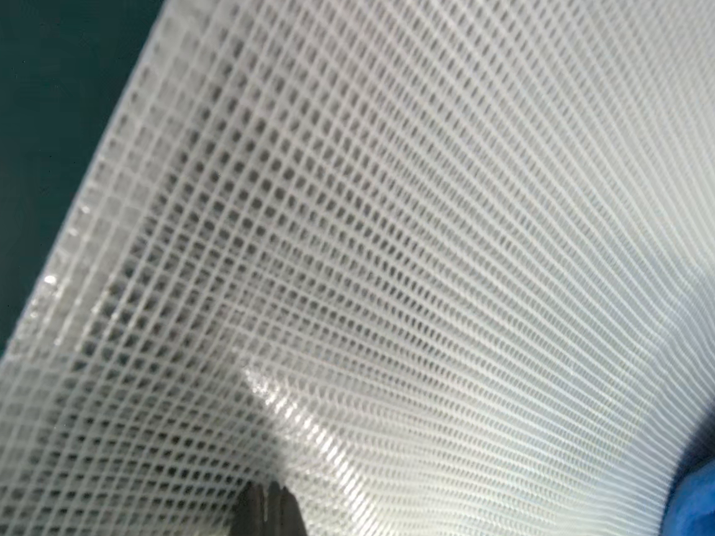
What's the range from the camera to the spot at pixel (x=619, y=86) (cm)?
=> 10.9 cm
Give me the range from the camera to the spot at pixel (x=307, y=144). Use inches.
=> 2.8 in
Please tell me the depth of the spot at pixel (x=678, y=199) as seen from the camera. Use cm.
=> 14.2 cm
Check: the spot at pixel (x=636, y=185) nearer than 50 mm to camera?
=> no
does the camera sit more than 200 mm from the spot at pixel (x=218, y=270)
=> no
